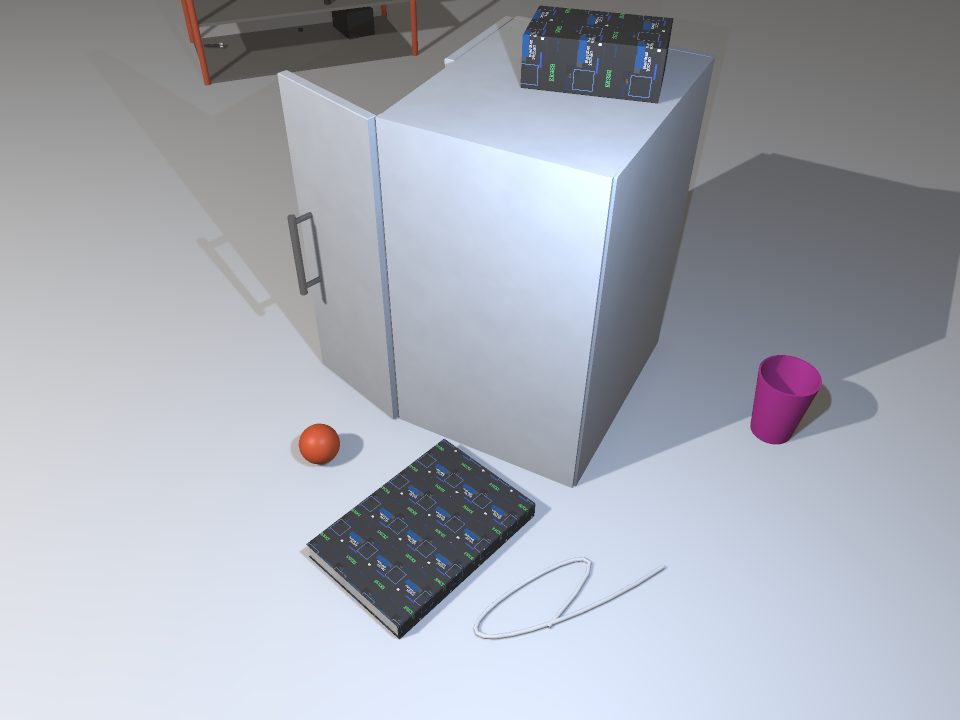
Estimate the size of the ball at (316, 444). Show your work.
Real size ≈ 5.4 cm
Edge pixels: (299, 444), (339, 444)
Apparent size = 339 - 299 = 40 px
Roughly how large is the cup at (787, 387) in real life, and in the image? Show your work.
Real size ≈ 12.8 cm
Edge pixels: (778, 444), (793, 356)
Apparent size = sqrt((793 - 778)^2 + (444 - 356)^2) = 89 px
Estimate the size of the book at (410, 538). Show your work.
Real size ≈ 24.7 cm
Edge pixels: (350, 594), (487, 469)
Apparent size = sqrt((487 - 350)^2 + (594 - 469)^2) = 185 px
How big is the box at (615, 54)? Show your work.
Real size ≈ 16.2 cm
Edge pixels: (522, 44), (666, 61)
Apparent size = sqrt((666 - 522)^2 + (61 - 44)^2) = 145 px
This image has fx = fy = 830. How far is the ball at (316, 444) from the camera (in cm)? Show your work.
Distance from the camera = focal length * real size / apparent size = 830 * 5.4 / 40 = 112.0 cm
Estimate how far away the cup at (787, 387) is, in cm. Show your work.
Distance from the camera = focal length * real size / apparent size = 830 * 12.8 / 89 = 119.4 cm
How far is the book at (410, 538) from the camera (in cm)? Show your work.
Distance from the camera = focal length * real size / apparent size = 830 * 24.7 / 185 = 110.8 cm
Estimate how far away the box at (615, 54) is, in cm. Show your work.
Distance from the camera = focal length * real size / apparent size = 830 * 16.2 / 145 = 92.7 cm
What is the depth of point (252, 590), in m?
1.02
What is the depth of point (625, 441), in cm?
120.8
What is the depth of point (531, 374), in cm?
104.6
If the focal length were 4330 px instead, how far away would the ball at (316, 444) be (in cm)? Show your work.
Distance from the camera = focal length * real size / apparent size = 4330 * 5.4 / 40 = 584.5 cm
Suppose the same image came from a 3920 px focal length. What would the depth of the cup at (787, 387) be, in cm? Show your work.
Distance from the camera = focal length * real size / apparent size = 3920 * 12.8 / 89 = 563.8 cm
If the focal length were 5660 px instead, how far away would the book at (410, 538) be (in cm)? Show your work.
Distance from the camera = focal length * real size / apparent size = 5660 * 24.7 / 185 = 755.7 cm
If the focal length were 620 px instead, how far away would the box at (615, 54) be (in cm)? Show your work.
Distance from the camera = focal length * real size / apparent size = 620 * 16.2 / 145 = 69.3 cm
